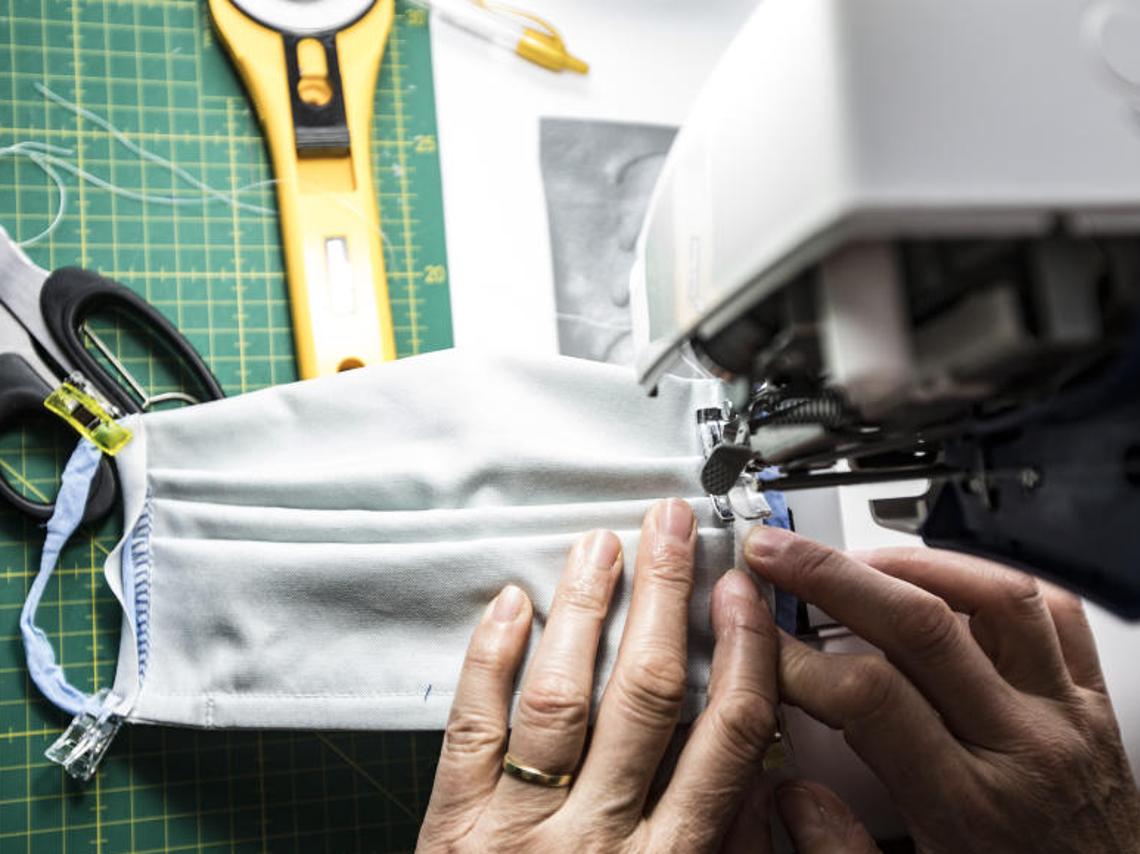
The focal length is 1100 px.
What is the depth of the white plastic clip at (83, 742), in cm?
34.0
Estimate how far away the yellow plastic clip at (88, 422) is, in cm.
33.5
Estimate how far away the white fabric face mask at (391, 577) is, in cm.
31.4
